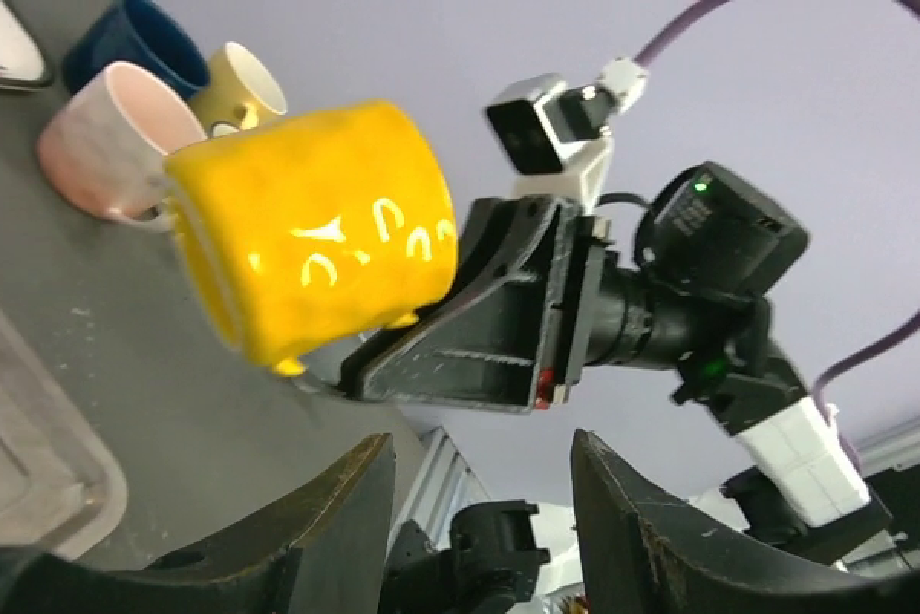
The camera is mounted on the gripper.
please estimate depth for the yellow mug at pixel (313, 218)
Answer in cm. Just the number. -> 19.7
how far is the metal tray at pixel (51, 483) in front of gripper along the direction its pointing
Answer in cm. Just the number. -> 8.3
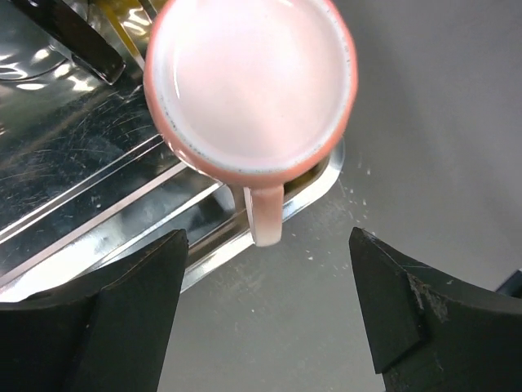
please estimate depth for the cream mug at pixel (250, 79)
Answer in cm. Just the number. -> 11.2
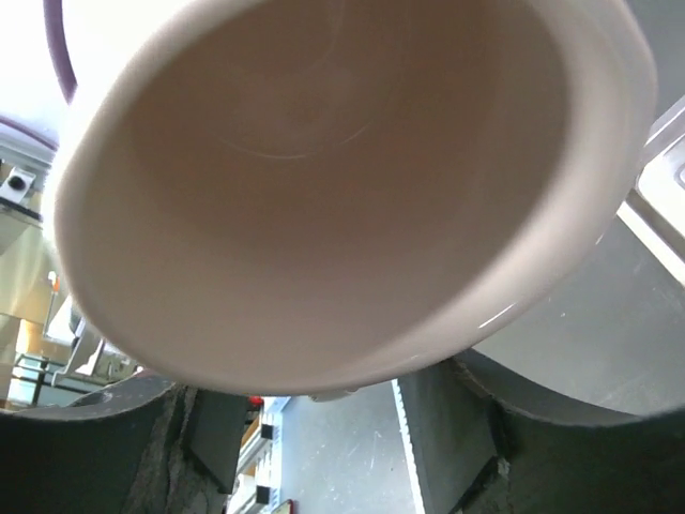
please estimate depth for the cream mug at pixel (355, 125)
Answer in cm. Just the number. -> 13.9
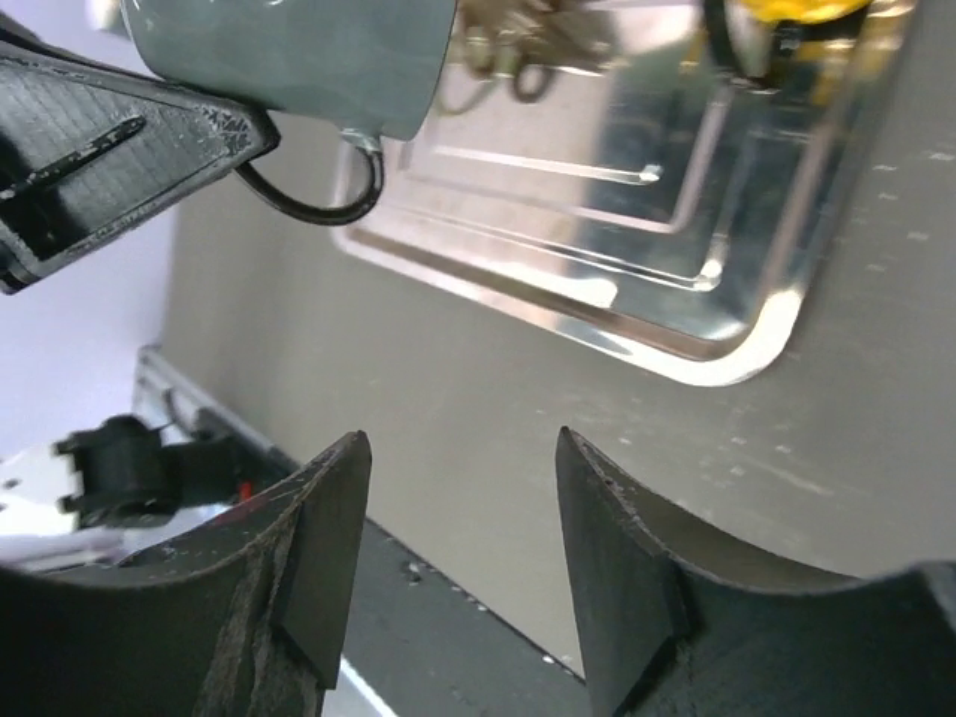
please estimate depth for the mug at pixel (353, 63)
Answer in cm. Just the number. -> 17.0
